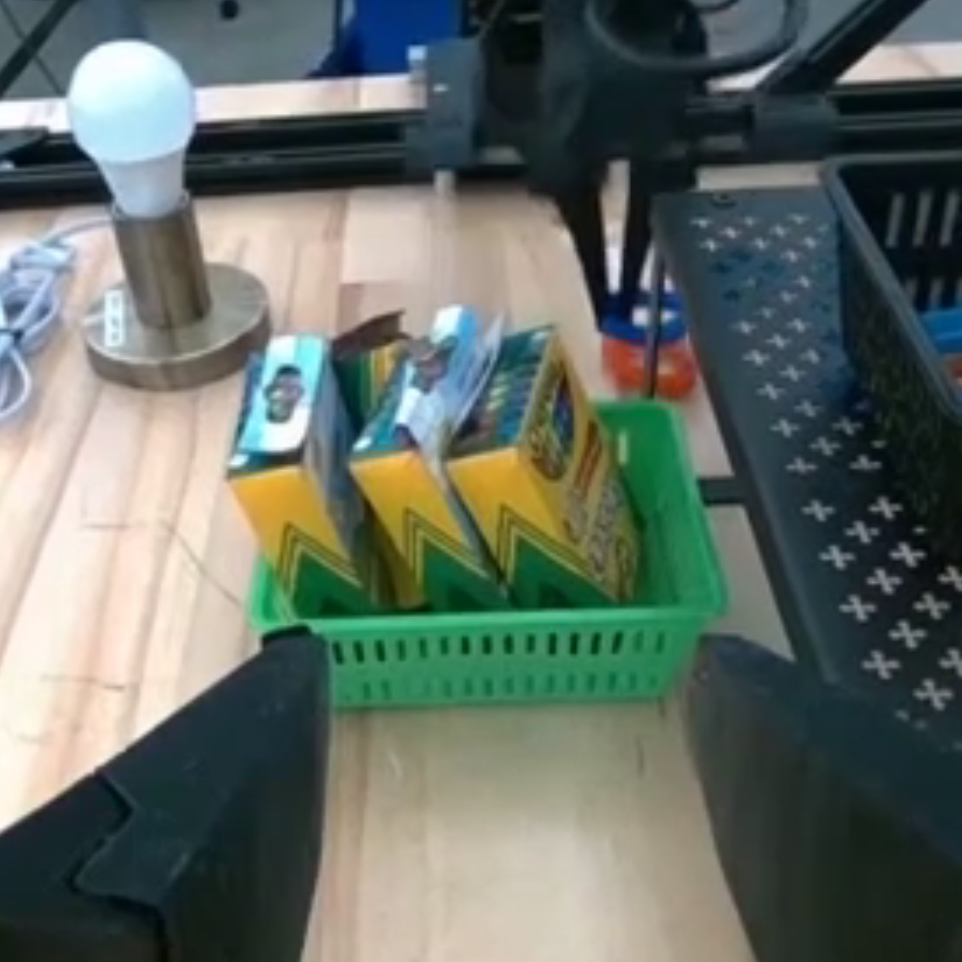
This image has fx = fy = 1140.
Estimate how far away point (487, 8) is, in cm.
64.5
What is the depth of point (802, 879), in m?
0.083
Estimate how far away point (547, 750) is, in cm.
38.6
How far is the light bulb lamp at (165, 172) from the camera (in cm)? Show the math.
True size ≈ 15.6 cm
Endpoints: (156, 47), (181, 385)
Size in the image = √((181 - 156)² + (385 - 47)²) = 339 px
Depth = focal length · true size / size in the image = 1140 · 15.6 / 339 = 52.5 cm
